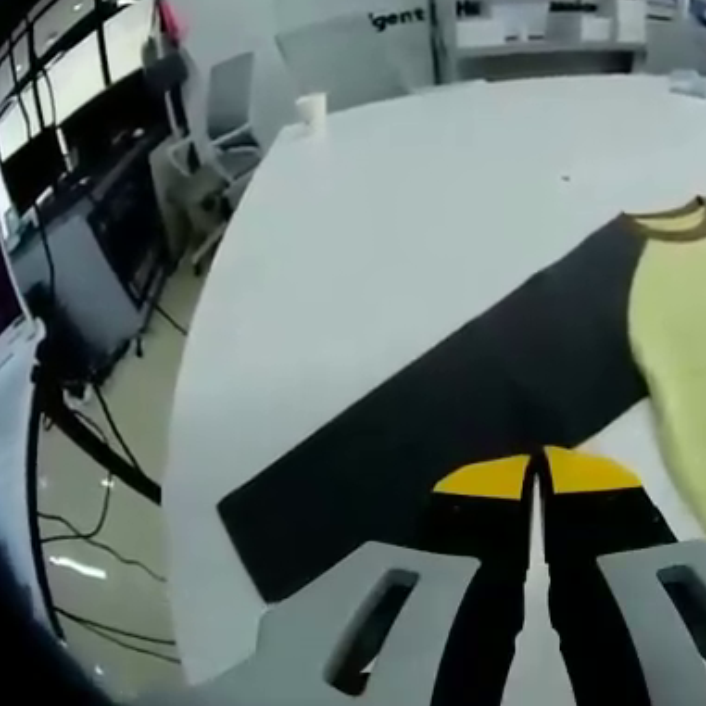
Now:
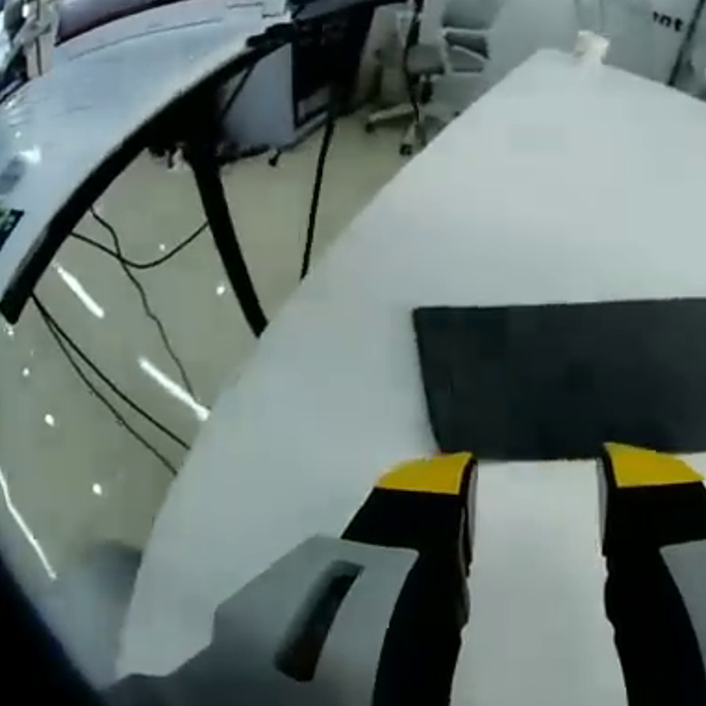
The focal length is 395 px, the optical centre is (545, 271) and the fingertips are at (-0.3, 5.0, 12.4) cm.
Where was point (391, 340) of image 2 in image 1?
[217, 539]
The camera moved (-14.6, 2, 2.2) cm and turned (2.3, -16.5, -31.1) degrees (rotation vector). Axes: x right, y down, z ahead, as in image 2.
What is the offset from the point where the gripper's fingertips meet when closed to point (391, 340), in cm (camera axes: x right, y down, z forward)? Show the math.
Same point in image 1: (217, 539)
Lens distortion: too large to triangulate
Depth by eye ≈ 19.4 cm
Right of the camera ≈ -8.1 cm
Down from the camera ≈ 3.6 cm
From the fingertips = (right, down, depth) − fingertips = (-8.1, 3.6, 19.4) − (-0.3, 5.0, 12.4) = (-7.8, -1.4, 7.0) cm
Between the fingers? no
